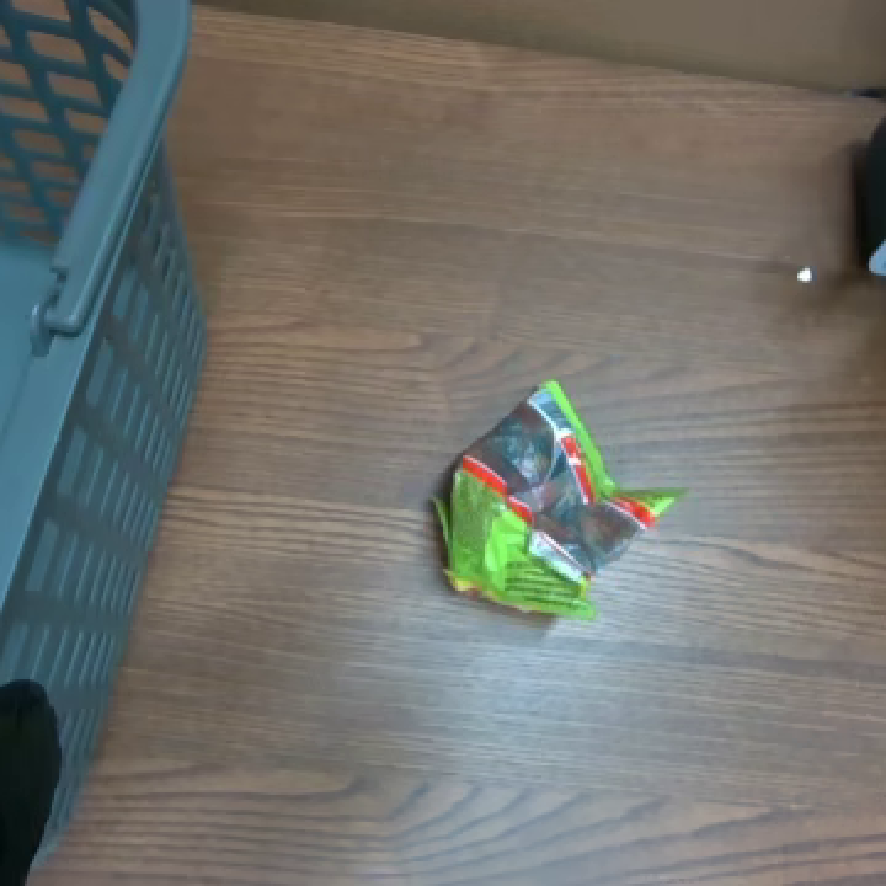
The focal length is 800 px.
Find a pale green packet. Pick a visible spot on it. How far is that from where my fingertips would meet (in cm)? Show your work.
Where the fingertips would meet: at (460, 728), depth ≈ 9.5 cm
Pale green packet: at (542, 518), depth ≈ 48.3 cm
Forward = object depth - fingertip depth = 48.3 - 9.5 = 38.8 cm
Right of the fingertips ≈ 4.6 cm
Down from the fingertips ≈ 1.0 cm
Straight-line distance = √(forward² + right² + down²) = √(38.8² + 4.6² + 1.0²) = 39.1 cm
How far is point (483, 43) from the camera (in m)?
0.628
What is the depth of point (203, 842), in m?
0.456
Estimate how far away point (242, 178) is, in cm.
57.7
